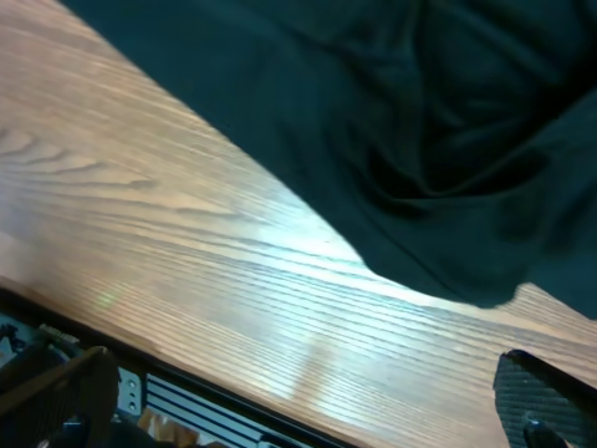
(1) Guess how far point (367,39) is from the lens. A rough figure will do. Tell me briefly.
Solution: Somewhere near 218 mm.
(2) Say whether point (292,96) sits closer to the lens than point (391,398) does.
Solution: Yes.
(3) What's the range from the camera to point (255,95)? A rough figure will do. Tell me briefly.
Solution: Approximately 251 mm.
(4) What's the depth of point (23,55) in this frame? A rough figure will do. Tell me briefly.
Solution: I'd say 296 mm.
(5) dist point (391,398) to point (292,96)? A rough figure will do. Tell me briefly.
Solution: About 256 mm.
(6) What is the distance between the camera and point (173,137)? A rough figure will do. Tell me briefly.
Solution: Roughly 287 mm from the viewpoint.
